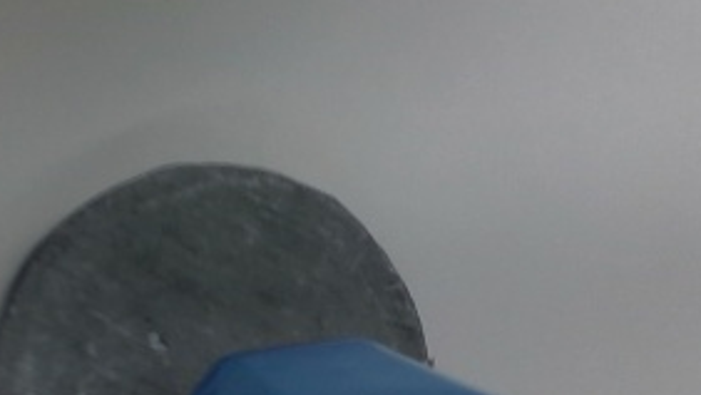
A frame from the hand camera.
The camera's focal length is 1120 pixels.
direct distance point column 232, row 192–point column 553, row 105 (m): 0.080
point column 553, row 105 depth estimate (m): 0.259
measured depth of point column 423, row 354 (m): 0.235
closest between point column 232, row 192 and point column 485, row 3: point column 232, row 192
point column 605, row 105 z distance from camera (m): 0.263
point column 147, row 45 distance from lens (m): 0.231
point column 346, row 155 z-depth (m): 0.243
